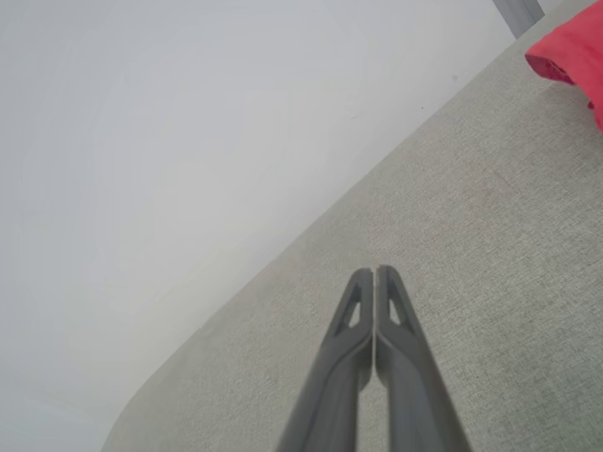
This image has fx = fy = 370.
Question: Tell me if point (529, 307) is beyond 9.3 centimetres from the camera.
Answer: Yes.

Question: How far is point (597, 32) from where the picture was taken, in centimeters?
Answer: Approximately 18.3 centimetres.

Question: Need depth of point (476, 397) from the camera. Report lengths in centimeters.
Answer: Approximately 17.6 centimetres.

